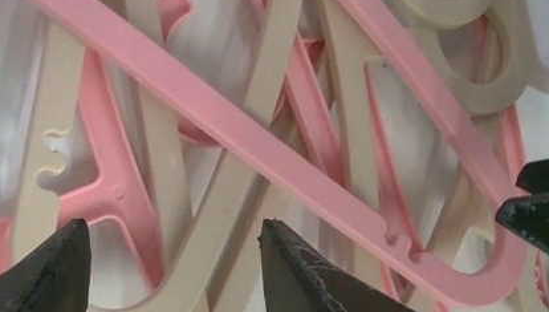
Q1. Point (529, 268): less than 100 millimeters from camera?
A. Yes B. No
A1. B

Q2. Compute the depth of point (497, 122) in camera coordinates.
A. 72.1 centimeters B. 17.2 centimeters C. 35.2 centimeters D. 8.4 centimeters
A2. C

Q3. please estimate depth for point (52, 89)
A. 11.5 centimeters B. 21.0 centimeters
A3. B

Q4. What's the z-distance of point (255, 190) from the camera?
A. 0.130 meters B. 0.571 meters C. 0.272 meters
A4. C

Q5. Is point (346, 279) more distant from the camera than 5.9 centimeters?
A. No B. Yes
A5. B

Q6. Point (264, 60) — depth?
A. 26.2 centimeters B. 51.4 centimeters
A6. A

